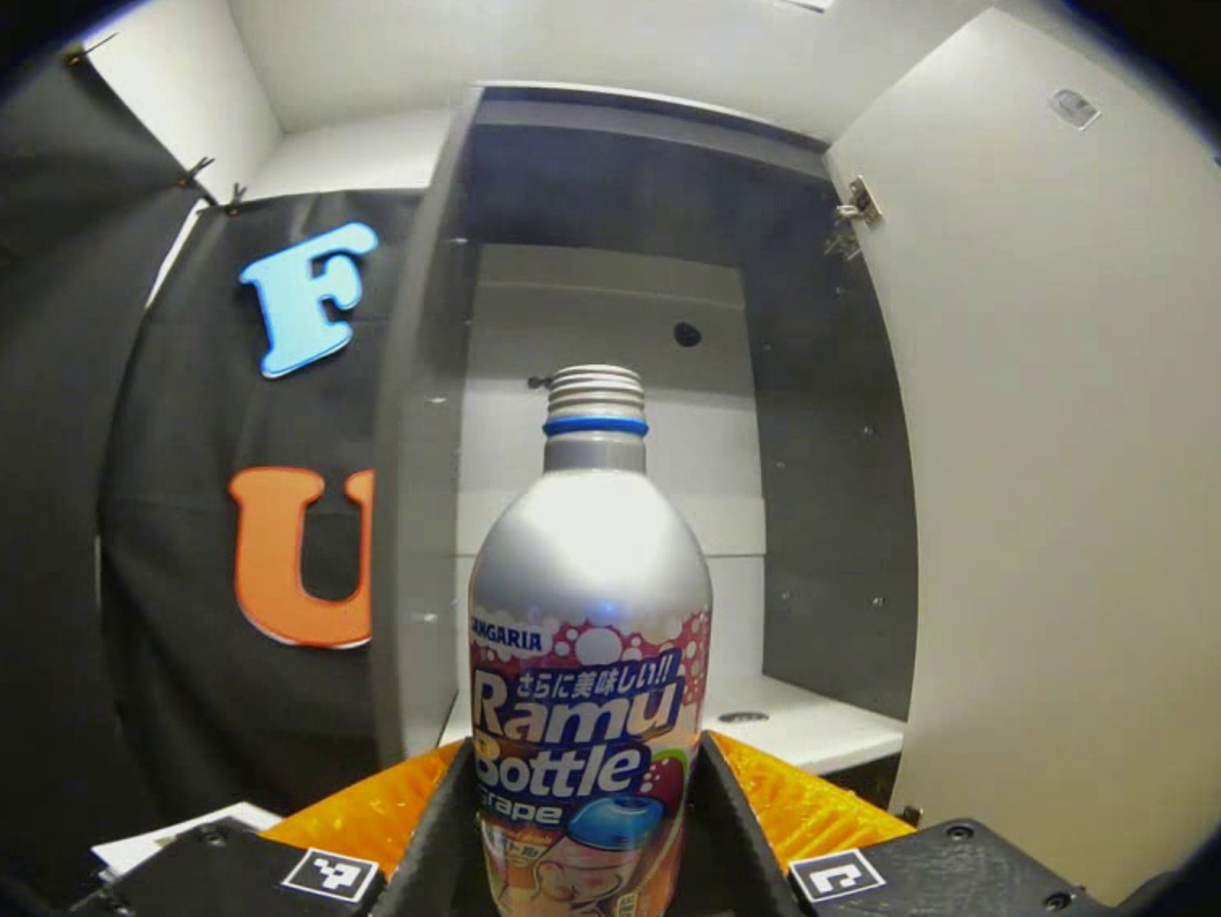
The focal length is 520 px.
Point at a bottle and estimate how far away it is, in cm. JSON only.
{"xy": [587, 582], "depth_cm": 10.1}
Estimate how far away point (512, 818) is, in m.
0.105
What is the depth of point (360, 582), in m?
0.655
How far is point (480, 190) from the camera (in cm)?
43.1
